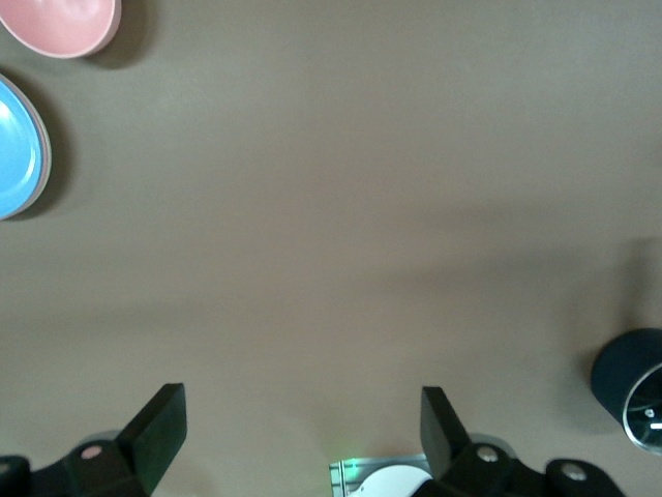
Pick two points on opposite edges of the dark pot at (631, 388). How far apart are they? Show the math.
Actual size: about 14.5 cm
Edges: (625, 332), (625, 433)
Size in pixels = 433 - 332 = 101 px
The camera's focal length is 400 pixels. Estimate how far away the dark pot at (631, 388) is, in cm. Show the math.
Distance = focal length * actual size / size in pixels = 400 * 14.5 / 101 = 57.4 cm
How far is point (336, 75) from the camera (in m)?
0.504
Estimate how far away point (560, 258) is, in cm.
57.8
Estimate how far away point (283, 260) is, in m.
0.573
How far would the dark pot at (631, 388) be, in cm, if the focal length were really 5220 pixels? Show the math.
Distance = focal length * actual size / size in pixels = 5220 * 14.5 / 101 = 749.4 cm
